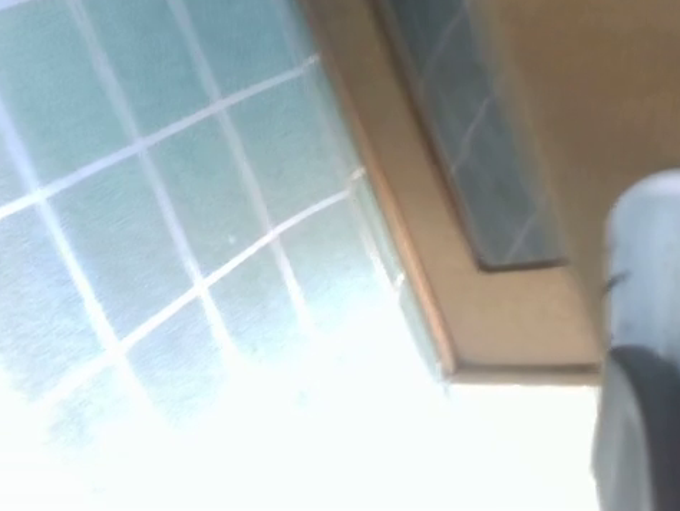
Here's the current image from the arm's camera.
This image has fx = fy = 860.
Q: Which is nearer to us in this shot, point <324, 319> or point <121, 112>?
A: That would be point <121, 112>.
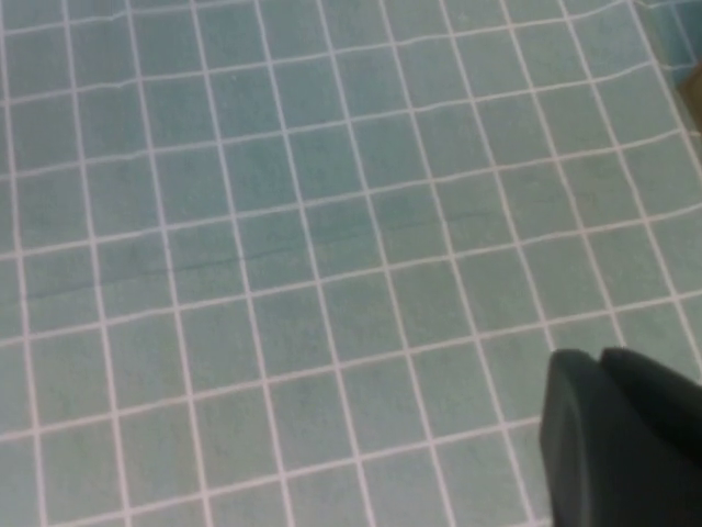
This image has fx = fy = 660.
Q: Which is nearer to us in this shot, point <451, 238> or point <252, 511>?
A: That would be point <252, 511>.
